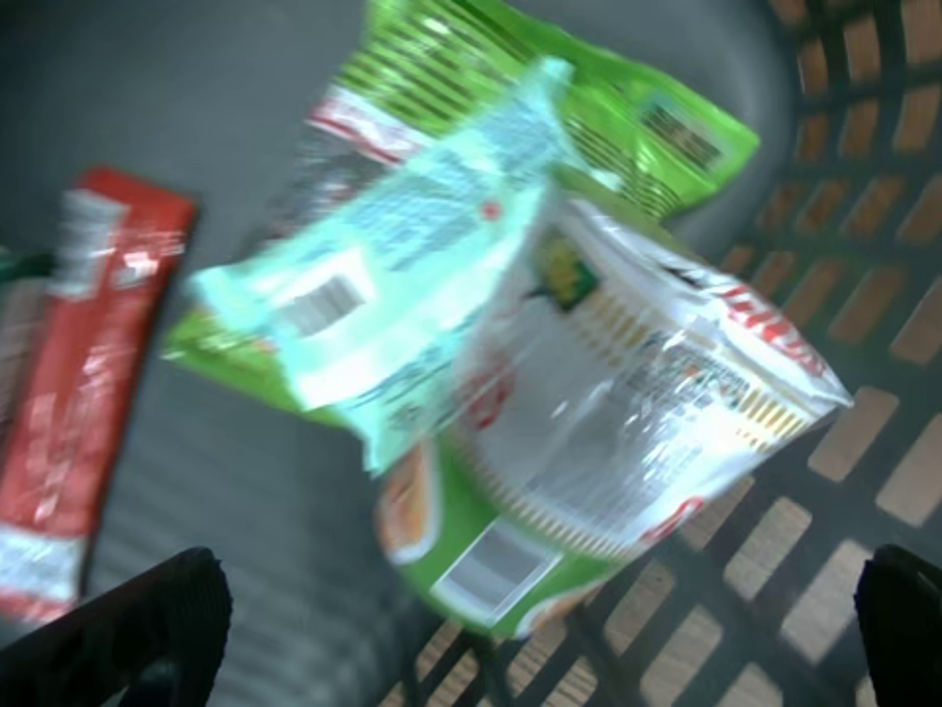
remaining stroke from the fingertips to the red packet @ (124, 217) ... 138 mm
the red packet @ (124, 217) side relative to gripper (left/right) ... left
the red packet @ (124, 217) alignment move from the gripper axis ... left by 140 mm; up by 21 mm
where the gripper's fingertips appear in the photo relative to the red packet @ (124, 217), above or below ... below
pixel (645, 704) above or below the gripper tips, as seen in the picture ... below
